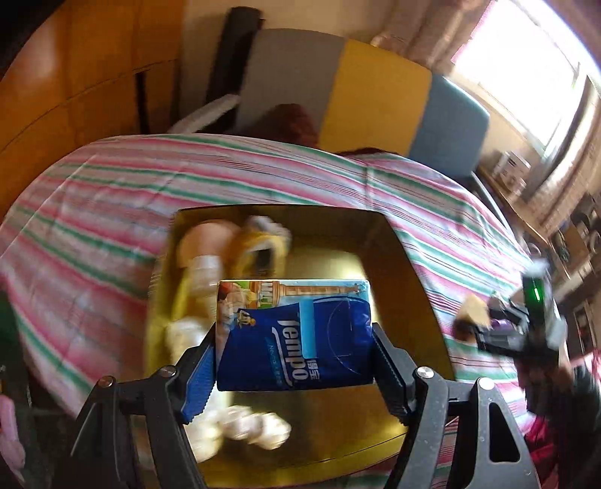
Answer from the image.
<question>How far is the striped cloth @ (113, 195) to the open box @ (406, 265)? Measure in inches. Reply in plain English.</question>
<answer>The segment joining the striped cloth @ (113, 195) and the open box @ (406, 265) has a length of 18.7 inches.</answer>
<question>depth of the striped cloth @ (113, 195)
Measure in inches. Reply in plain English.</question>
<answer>The z-distance from the camera to the striped cloth @ (113, 195) is 12.0 inches.</answer>
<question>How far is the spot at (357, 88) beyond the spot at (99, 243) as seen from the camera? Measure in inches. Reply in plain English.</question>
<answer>With the spot at (99, 243) set to zero depth, the spot at (357, 88) sits at 17.6 inches.</answer>
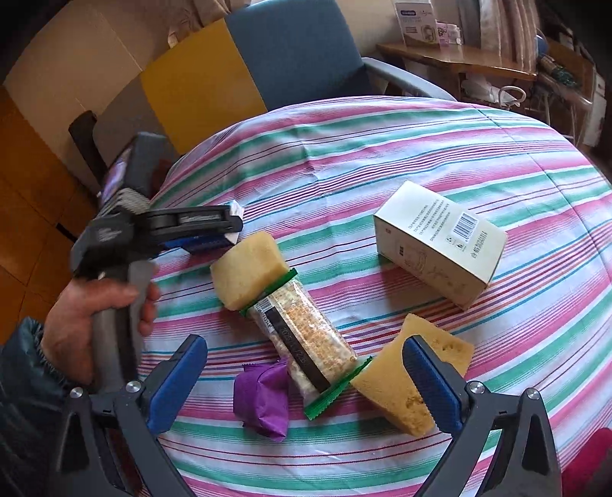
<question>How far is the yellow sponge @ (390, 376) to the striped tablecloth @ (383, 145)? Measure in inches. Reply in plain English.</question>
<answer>The segment joining the yellow sponge @ (390, 376) and the striped tablecloth @ (383, 145) has a length of 11.0 inches.</answer>
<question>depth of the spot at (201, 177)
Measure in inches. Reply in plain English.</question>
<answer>The z-distance from the camera to the spot at (201, 177) is 13.1 inches.</answer>
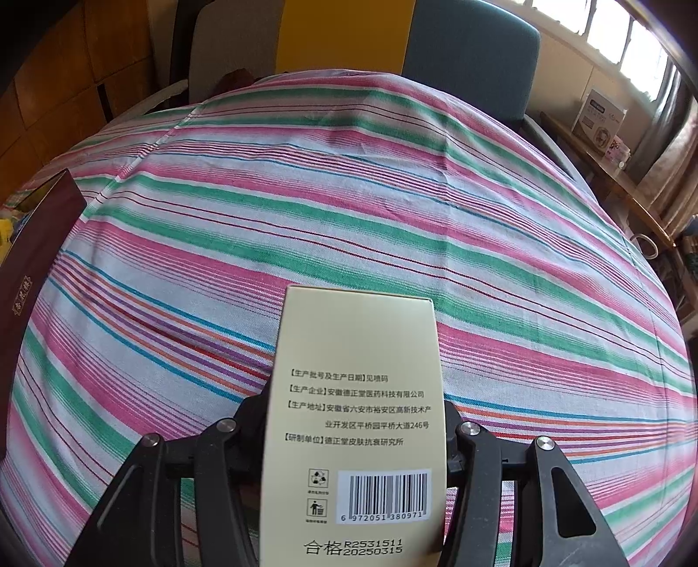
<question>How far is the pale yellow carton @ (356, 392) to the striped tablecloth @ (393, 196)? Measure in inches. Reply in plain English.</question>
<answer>The segment joining the pale yellow carton @ (356, 392) and the striped tablecloth @ (393, 196) has a length of 6.5 inches.</answer>
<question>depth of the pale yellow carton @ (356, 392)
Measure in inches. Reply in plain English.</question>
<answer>The z-distance from the camera to the pale yellow carton @ (356, 392) is 2.8 inches.</answer>
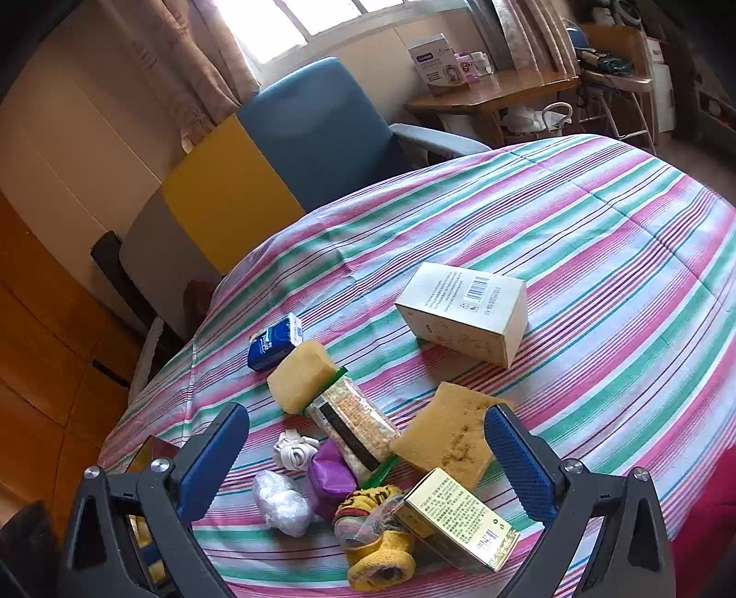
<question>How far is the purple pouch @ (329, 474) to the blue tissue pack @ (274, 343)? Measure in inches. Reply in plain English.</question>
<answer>The segment joining the purple pouch @ (329, 474) and the blue tissue pack @ (274, 343) has a length of 7.2 inches.</answer>
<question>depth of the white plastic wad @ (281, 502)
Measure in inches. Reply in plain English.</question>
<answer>The z-distance from the camera to the white plastic wad @ (281, 502) is 7.2 inches.</answer>
